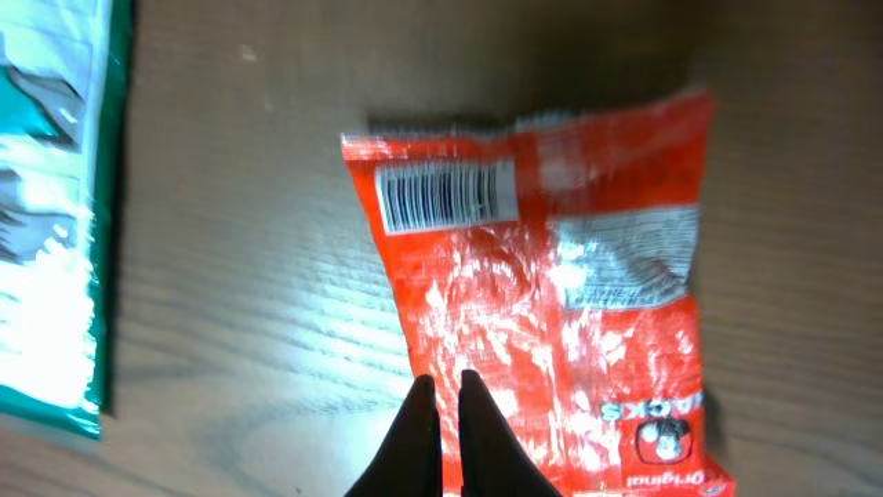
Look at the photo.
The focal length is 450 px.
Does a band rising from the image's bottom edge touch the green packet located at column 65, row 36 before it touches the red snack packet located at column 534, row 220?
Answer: no
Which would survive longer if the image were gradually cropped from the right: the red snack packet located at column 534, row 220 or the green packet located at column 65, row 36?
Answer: the green packet
